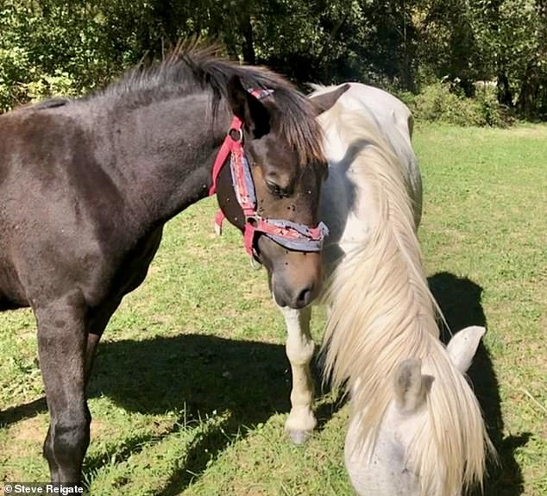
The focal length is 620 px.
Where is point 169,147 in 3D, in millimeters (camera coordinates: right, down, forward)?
(-400, -389, 2379)

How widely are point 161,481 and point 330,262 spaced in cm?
131

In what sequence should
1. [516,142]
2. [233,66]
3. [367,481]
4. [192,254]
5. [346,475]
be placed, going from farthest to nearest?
[516,142]
[192,254]
[346,475]
[233,66]
[367,481]

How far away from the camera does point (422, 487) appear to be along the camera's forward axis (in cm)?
195

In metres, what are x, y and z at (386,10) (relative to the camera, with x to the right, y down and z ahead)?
(3.42, -7.16, 18.64)

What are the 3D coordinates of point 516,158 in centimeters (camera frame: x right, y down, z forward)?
(449, -166, 1141)

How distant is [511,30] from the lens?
1694 centimetres

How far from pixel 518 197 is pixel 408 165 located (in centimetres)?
500

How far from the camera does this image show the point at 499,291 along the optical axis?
200 inches

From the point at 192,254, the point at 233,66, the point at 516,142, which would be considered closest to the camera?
the point at 233,66

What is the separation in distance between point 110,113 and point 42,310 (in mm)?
816

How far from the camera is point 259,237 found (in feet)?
7.63

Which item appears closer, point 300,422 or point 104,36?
point 300,422

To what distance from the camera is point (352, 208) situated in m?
2.75

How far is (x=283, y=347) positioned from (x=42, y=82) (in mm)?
8669

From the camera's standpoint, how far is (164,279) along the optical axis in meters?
5.33

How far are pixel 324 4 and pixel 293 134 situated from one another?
1678 cm

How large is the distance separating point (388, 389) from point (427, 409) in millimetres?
154

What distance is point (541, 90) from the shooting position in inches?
728

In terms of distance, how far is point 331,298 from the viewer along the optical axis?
2.59 metres

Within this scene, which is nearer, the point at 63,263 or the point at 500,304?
the point at 63,263

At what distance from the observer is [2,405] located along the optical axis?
3520mm

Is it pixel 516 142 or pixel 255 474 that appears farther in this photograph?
pixel 516 142
